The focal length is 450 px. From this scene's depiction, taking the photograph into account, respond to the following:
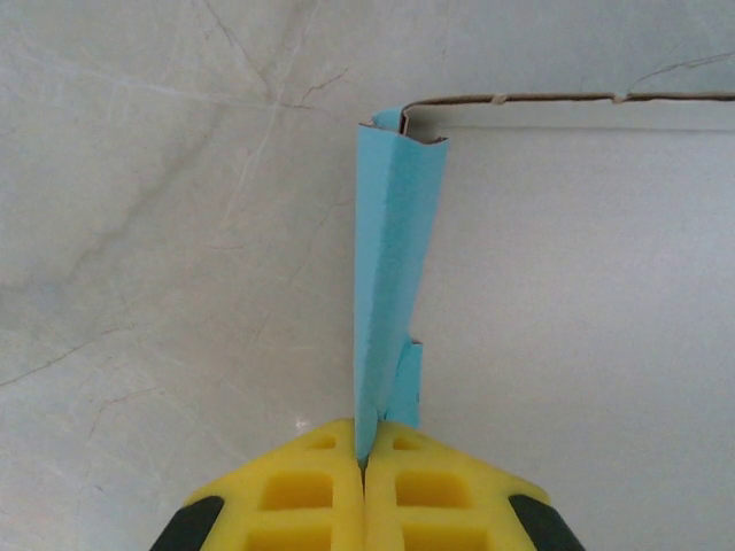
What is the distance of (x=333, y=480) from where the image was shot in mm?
69

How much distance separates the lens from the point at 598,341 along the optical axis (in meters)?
0.108

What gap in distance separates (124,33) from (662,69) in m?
0.106

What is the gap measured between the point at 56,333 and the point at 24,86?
50mm

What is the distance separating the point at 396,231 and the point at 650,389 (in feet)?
0.283

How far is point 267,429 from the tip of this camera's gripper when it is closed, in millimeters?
28

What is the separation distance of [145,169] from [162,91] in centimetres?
1.5

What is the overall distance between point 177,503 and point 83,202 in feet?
0.251

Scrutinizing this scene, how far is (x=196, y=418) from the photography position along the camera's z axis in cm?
10.7

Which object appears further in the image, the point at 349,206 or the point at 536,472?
the point at 536,472

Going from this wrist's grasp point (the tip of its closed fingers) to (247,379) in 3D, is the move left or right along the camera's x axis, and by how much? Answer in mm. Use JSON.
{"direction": "left", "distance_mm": 27}

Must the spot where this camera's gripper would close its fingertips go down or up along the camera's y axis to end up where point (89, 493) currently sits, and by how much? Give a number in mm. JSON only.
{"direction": "down", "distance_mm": 18}

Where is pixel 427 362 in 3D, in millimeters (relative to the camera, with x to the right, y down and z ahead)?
(16, 20, 107)

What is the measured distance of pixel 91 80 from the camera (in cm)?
8.4

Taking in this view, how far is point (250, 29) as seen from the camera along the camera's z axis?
84 mm

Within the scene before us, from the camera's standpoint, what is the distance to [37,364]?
0.328 feet

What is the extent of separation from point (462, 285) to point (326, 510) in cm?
5.8

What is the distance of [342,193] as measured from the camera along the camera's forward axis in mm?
94

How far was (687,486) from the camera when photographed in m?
0.123

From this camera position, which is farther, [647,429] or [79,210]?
[647,429]

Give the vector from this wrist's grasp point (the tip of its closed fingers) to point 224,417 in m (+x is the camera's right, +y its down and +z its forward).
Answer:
(-0.033, -0.002, 0.014)

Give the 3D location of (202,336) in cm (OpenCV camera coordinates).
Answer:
(-3.5, 1.3, 10.1)

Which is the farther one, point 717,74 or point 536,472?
point 536,472

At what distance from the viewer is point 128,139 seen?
0.288 ft

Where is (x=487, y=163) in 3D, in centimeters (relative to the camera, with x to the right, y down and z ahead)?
(2.6, -2.4, 9.4)
